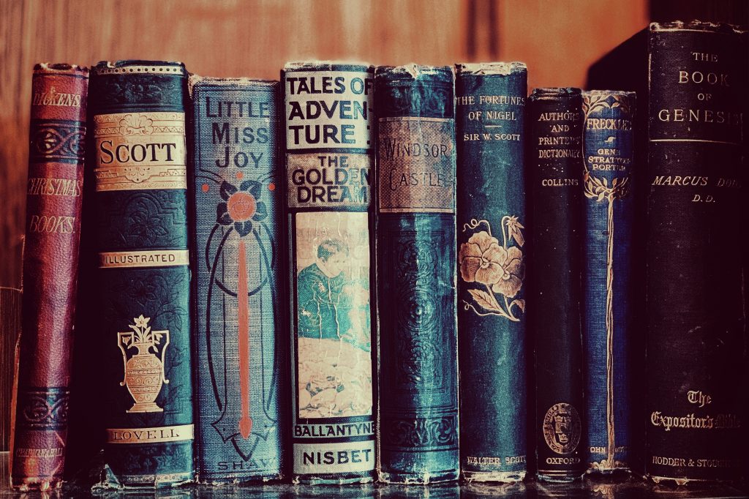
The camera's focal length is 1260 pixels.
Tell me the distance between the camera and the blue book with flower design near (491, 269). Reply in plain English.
The scene depth at the blue book with flower design near (491, 269) is 57.0 cm.
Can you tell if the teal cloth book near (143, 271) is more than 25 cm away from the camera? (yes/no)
yes
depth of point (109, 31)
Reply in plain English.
The distance between the lens and point (109, 31) is 65.2 cm.
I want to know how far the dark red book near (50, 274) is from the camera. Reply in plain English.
The dark red book near (50, 274) sits 55.7 cm from the camera.
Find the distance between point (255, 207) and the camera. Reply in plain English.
The estimated depth of point (255, 207) from the camera is 56.9 cm.
